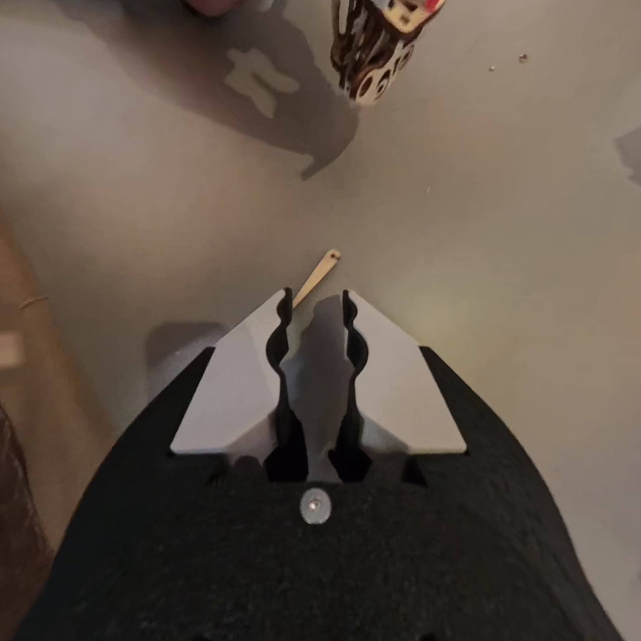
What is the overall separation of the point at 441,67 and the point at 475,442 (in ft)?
0.74

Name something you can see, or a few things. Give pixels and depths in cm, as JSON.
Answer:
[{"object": "thin wooden stick", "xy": [317, 274], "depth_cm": 16.3}]

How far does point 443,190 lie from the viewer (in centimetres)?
16.8

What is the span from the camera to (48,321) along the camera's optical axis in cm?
16.4

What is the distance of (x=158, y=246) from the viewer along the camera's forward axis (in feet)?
0.55

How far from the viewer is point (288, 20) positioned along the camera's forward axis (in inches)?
7.00

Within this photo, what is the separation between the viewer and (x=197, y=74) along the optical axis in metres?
0.17

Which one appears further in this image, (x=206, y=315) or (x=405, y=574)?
(x=206, y=315)

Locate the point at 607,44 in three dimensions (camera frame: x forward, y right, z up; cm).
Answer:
(17.4, 18.6, 17.9)

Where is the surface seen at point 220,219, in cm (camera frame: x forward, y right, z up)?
(16.8, -6.3, 6.3)

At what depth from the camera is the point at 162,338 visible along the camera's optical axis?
0.531ft

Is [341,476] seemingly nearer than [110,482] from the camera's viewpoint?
No

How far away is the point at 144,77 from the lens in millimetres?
175

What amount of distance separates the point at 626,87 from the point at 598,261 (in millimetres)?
117

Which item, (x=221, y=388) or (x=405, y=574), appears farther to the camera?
(x=221, y=388)

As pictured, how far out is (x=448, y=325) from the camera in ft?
0.53

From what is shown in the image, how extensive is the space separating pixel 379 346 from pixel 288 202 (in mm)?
118

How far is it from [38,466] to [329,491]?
20.7 centimetres
